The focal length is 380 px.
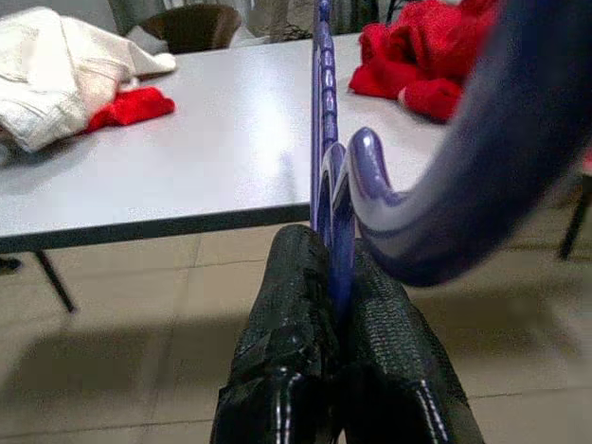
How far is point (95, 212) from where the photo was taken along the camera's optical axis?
278 mm

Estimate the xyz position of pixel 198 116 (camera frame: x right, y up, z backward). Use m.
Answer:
(-0.113, 0.121, -0.439)

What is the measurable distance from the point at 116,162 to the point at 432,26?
0.34 m

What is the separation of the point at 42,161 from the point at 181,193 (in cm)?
18.5

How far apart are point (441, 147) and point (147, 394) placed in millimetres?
1028

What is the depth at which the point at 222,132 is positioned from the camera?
390 mm

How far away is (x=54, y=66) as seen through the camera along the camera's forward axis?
41.6 cm

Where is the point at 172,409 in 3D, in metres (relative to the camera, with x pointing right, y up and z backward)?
(-0.283, -0.429, -0.880)

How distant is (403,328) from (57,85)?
451 millimetres

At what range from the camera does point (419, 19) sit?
1.320 ft

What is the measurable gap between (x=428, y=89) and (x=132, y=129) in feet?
1.04

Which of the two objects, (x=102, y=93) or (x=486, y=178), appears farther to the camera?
(x=102, y=93)

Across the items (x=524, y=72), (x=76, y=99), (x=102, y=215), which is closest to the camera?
(x=524, y=72)

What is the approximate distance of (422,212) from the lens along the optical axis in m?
0.06

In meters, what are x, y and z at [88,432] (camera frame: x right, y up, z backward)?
(-0.466, -0.472, -0.862)

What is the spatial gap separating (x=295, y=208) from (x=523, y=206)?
0.21 meters

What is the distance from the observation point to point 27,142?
1.115ft

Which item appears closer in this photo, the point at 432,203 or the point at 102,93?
the point at 432,203

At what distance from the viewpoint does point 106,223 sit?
0.865ft

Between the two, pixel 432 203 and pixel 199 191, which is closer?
pixel 432 203

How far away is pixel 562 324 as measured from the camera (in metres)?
0.96

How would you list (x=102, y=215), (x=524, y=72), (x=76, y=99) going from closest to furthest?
1. (x=524, y=72)
2. (x=102, y=215)
3. (x=76, y=99)

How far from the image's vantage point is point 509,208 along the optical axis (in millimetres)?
51
